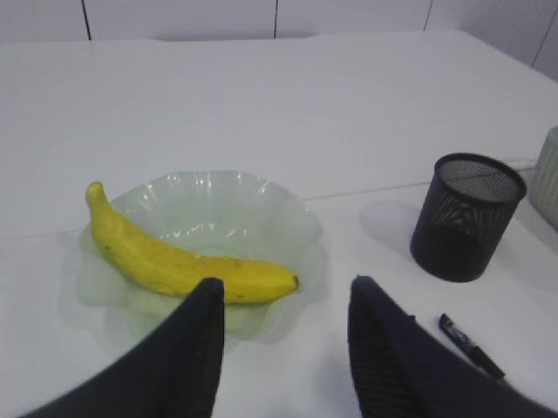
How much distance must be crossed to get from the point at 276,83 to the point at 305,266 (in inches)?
18.85

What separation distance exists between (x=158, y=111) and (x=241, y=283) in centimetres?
40.7

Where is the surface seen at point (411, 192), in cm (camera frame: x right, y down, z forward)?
(16.9, -0.2, 55.5)

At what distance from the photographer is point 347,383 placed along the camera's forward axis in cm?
34.6

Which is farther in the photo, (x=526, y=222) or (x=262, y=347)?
(x=526, y=222)

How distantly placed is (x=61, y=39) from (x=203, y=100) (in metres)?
0.393

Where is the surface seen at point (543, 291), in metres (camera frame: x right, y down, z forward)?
(0.266, 0.098, 0.437)

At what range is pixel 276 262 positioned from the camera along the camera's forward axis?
0.429 m

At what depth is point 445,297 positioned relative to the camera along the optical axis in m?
0.423

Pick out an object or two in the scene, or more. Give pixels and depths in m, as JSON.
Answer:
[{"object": "pen holder", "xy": [466, 219], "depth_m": 0.395}]

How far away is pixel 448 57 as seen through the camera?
3.136 ft

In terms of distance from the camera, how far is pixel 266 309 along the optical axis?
392 millimetres

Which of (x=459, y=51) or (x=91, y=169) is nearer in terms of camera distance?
(x=91, y=169)

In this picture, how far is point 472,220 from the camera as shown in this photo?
1.293ft

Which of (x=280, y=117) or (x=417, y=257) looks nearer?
(x=417, y=257)

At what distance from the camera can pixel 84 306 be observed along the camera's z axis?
15.27 inches

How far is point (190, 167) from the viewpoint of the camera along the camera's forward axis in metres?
0.569

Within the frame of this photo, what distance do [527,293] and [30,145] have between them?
62.6cm
